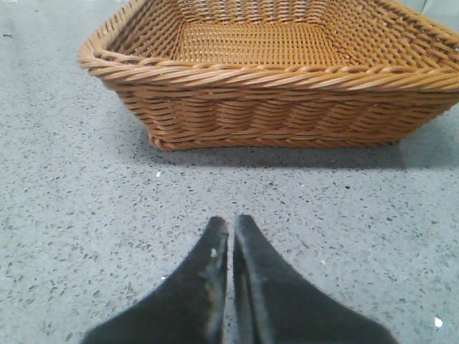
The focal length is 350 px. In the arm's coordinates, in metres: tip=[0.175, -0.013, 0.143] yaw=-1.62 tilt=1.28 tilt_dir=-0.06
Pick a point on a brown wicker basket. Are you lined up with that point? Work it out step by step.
Brown wicker basket: at (287, 79)
Where the gripper would land if it went straight down: (221, 322)
Gap right in the picture ~ 0.028 m
Gap up in the picture ~ 0.090 m
Picture right, in the arm's axes = (cos(yaw), sin(yaw)) = (cos(-1.62), sin(-1.62)) = (-0.049, -0.999)
Picture up, in the arm's axes = (-sin(yaw), cos(yaw)) = (0.999, -0.049)
Move = gap right * picture right + gap up * picture up = 0.028 * (-0.049, -0.999) + 0.090 * (0.999, -0.049) = (0.089, -0.032) m
New position = tip + move = (0.175, -0.013) + (0.089, -0.032) = (0.264, -0.045) m
Length of the move = sqrt(0.089**2 + (-0.032)**2) = 0.095 m
Lined up (within 0.02 m)? 0.095 >= 0.02, so no
